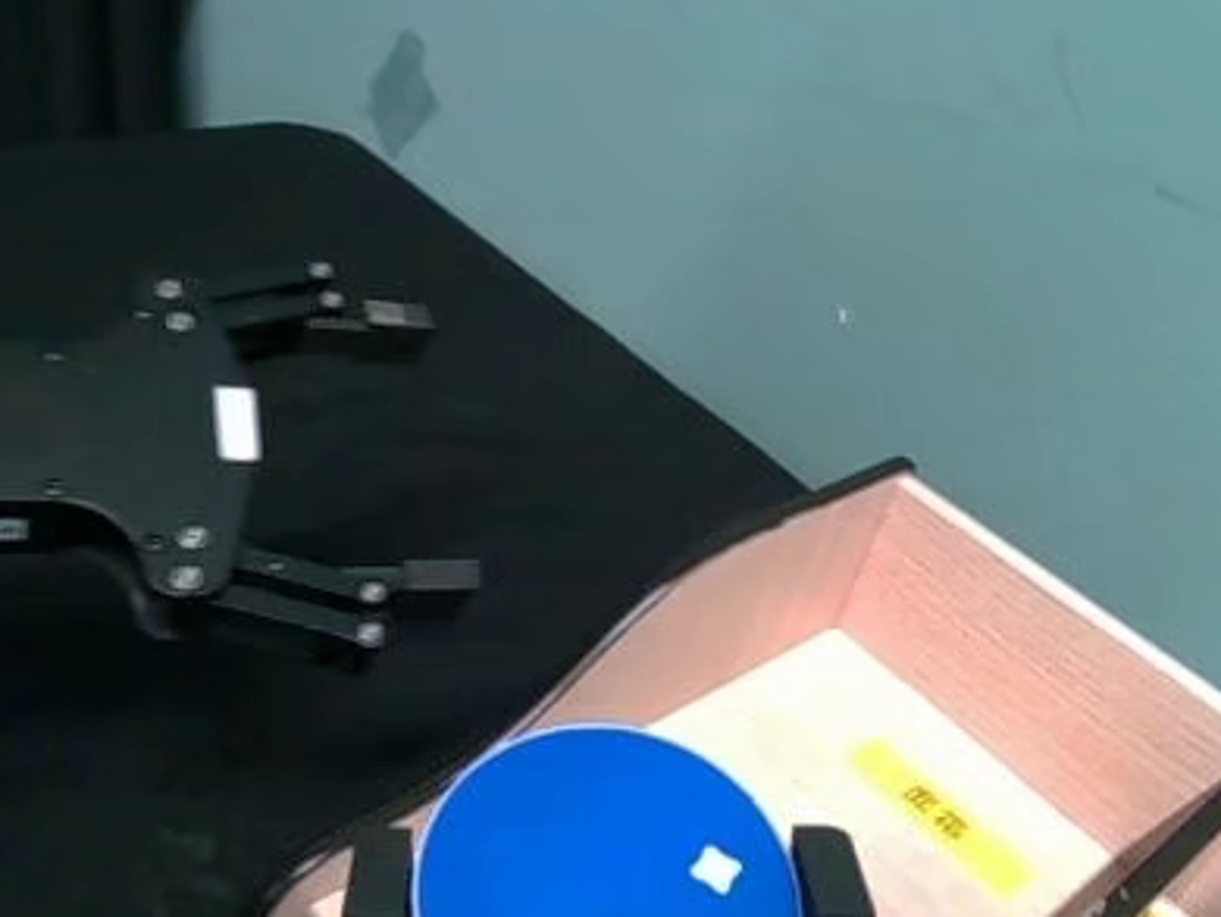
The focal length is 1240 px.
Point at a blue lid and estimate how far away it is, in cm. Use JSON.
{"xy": [605, 893], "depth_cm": 14.9}
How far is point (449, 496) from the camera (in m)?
0.509
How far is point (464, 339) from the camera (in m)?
0.612
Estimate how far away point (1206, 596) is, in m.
0.435
